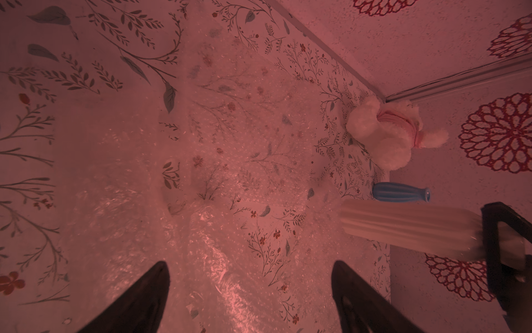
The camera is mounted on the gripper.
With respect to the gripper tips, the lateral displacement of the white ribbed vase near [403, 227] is 21.0 cm right.
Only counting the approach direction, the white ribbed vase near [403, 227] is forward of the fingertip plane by 13.1 cm.
